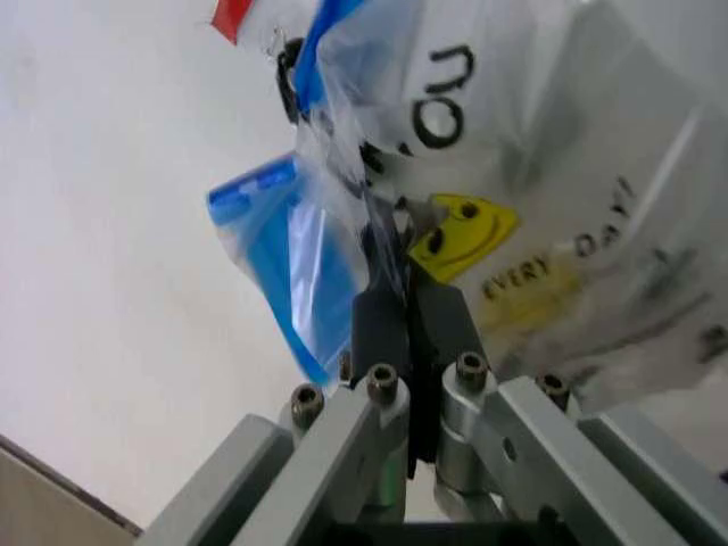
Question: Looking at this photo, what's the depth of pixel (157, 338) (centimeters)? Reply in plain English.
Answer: It's 50.5 cm away.

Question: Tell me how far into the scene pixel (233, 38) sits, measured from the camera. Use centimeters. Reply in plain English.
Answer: It's 32.8 cm away.

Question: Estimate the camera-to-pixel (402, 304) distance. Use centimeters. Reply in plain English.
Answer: 11.7 cm, roughly.

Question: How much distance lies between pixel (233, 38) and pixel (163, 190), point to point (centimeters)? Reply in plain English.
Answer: 15.8 cm

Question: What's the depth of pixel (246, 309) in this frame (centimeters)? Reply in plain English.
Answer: About 45.2 cm.

